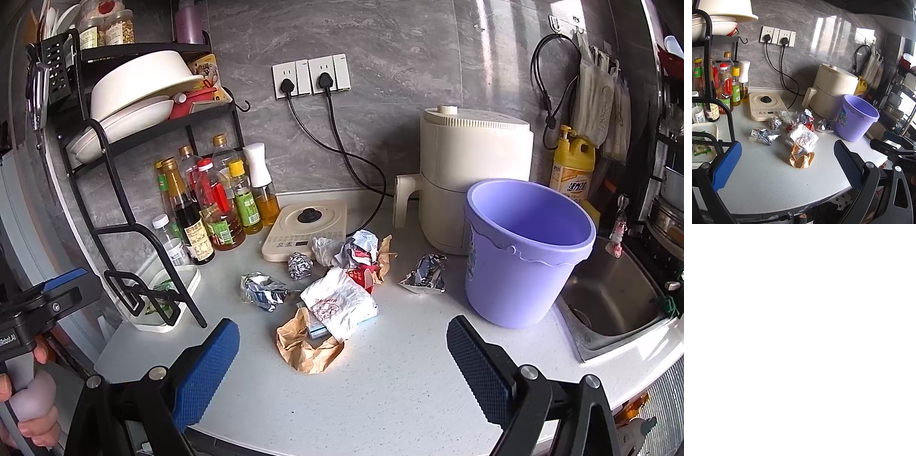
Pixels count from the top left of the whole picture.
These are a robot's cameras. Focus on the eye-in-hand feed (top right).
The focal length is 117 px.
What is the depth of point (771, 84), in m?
0.651
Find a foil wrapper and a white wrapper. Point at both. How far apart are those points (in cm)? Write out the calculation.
Foil wrapper: pixel (763, 135), depth ≈ 36.9 cm
White wrapper: pixel (803, 137), depth ≈ 39.6 cm
Offset in the image plane ≈ 13.7 cm
Depth offset = 39.6 - 36.9 = 2.7 cm
Total distance = sqrt(offset in the image plane^2 + depth offset^2) = sqrt(13.7^2 + 2.7^2) = 14.0 cm
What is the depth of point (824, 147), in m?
0.426
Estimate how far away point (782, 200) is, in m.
0.231
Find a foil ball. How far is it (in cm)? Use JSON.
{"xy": [775, 123], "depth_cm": 44.0}
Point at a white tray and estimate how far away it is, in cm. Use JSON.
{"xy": [704, 158], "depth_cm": 25.1}
